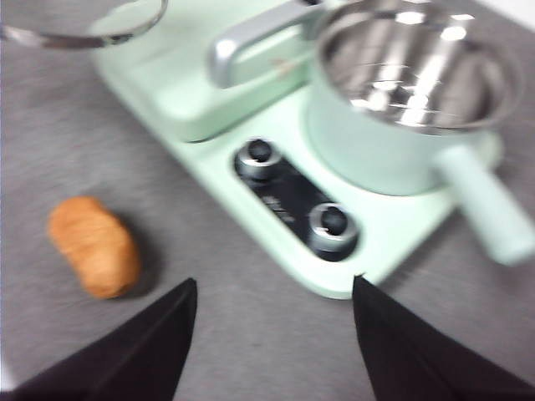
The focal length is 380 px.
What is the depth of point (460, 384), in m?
0.067
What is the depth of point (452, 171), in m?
0.273
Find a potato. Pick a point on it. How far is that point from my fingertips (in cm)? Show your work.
Where the fingertips would meet: at (277, 289), depth ~ 12.3 cm
Potato: at (99, 248), depth ~ 29.1 cm
Forward = object depth - fingertip depth = 29.1 - 12.3 = 16.8 cm
Right of the fingertips ~ -13.6 cm
Down from the fingertips ~ 0.8 cm
Distance = sqrt(forward**2 + right**2 + down**2) = sqrt(16.8**2 + (-13.6)**2 + 0.8**2) = 21.6 cm
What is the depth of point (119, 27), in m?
0.365
